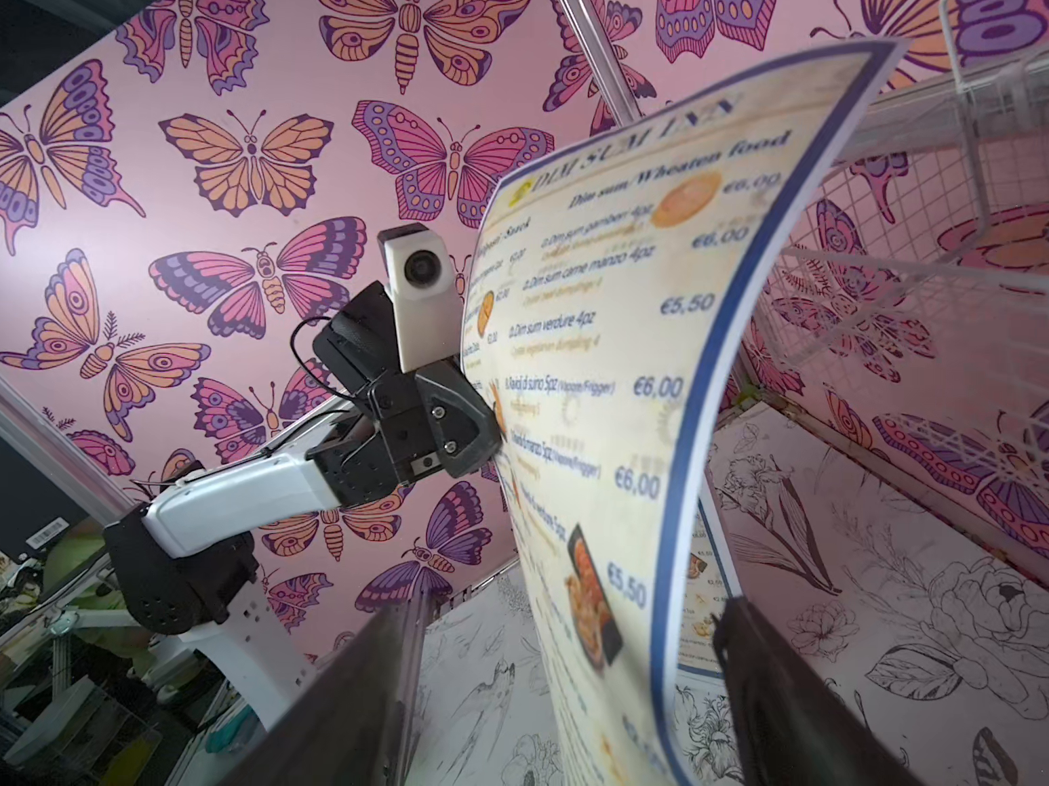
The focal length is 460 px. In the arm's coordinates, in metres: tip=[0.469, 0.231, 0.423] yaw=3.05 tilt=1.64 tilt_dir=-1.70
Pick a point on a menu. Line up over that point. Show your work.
Menu: pixel (634, 234)
Where the gripper would land: (606, 691)
Gap right in the picture ≈ 0.049 m
Gap up in the picture ≈ 0.037 m
Picture right, in the arm's axes = (cos(yaw), sin(yaw)) = (cos(3.05), sin(3.05)) = (-0.996, 0.091)
Picture up, in the arm's axes = (-sin(yaw), cos(yaw)) = (-0.091, -0.996)
Move = gap right × picture right + gap up × picture up = 0.049 × (-0.996, 0.091) + 0.037 × (-0.091, -0.996) = (-0.052, -0.032) m
New position = tip + move = (0.469, 0.231) + (-0.052, -0.032) = (0.417, 0.199) m
Distance to move = √((-0.052)² + (-0.032)²) = 0.061 m
Already lined up (within 0.02 m)? 0.061 ≥ 0.02, so no
